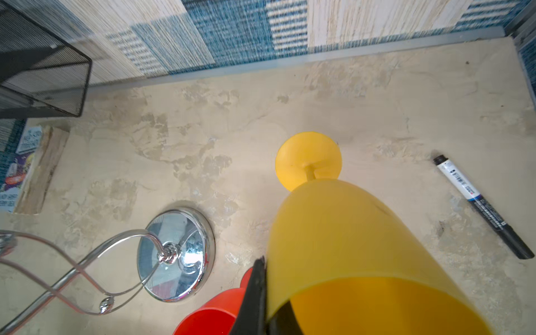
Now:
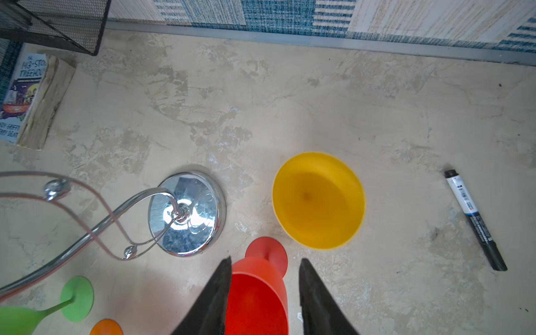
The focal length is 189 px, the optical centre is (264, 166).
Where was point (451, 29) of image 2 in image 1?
[404, 23]
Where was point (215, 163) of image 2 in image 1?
[199, 195]
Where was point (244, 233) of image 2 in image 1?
[236, 265]
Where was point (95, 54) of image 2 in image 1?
[80, 114]
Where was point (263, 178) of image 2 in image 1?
[248, 201]
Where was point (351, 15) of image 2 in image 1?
[306, 33]
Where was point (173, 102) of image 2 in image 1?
[156, 145]
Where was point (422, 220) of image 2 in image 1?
[422, 215]
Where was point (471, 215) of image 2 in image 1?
[473, 200]
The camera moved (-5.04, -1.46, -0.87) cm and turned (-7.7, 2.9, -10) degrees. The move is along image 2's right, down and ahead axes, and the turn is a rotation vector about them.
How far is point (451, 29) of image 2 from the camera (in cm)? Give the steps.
In image 1: (404, 23)
Lens distortion: small, but non-square pixels can throw off triangulation
Estimated depth ≈ 32.9 cm
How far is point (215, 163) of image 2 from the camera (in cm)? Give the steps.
In image 1: (199, 195)
Lens distortion: small
With the camera's turn undone = (199, 195) rotated by (7.7, -2.9, 10) degrees = (187, 157)
Disparity in x = 187 - 215 = -28 px
Pixels from centre = 187 - 264 = -77 px
Depth = (focal length · move right - pixels from centre · move ahead) / disparity = (189 · (-5.04) - (-77) · (-0.87)) / (-28) = (-952.56 - 66.99) / (-28) = -1019.55 / (-28) = 36.4 cm
